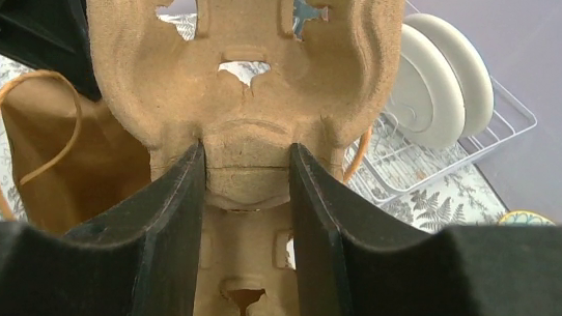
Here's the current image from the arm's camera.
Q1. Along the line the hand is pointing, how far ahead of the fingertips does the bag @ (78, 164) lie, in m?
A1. 0.066 meters

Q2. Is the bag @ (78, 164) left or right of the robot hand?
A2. Left

